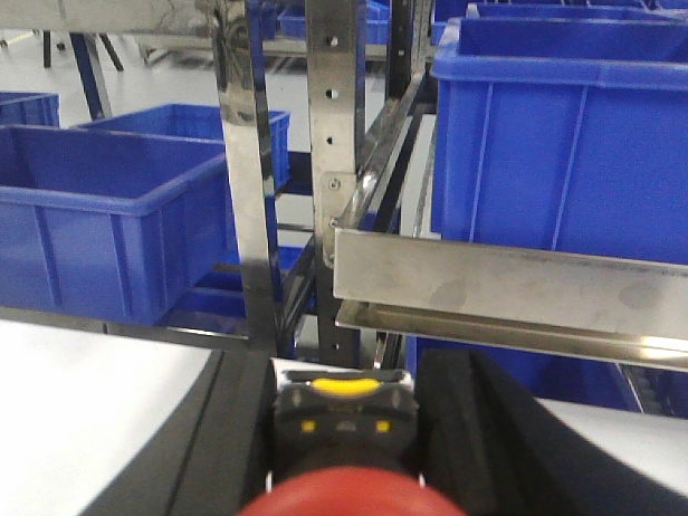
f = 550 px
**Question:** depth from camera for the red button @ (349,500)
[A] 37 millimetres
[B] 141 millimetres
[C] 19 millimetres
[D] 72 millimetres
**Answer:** D

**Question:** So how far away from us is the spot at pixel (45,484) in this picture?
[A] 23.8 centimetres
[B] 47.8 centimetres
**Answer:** B

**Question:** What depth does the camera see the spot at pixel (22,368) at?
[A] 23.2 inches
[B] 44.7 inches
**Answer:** A

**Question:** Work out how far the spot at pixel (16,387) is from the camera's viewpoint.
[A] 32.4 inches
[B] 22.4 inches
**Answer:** B

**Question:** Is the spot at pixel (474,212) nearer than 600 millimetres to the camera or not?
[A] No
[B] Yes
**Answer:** B

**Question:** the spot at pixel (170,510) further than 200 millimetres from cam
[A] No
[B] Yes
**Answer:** A

